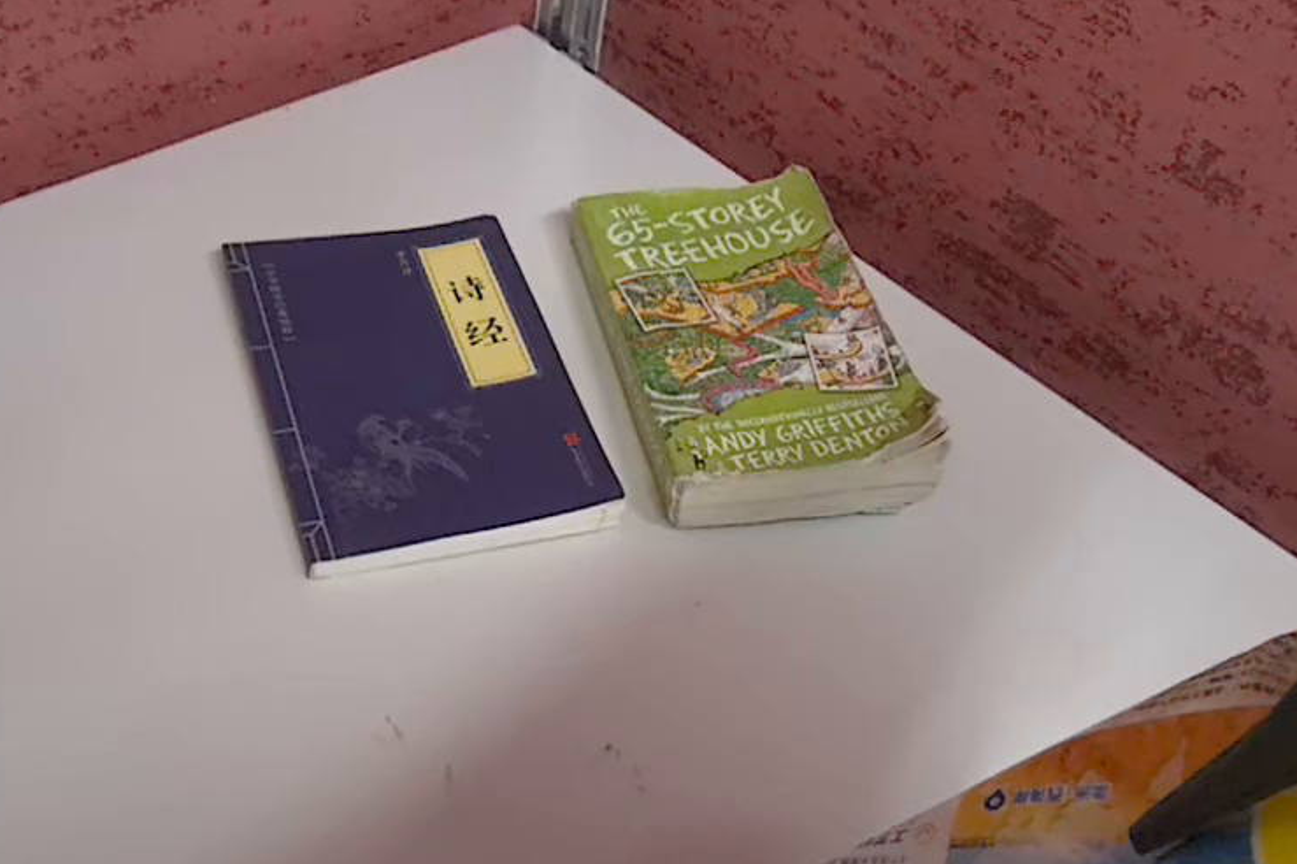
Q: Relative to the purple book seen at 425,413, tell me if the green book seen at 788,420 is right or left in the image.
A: Right
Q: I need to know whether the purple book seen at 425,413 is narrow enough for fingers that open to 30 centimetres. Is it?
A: Yep
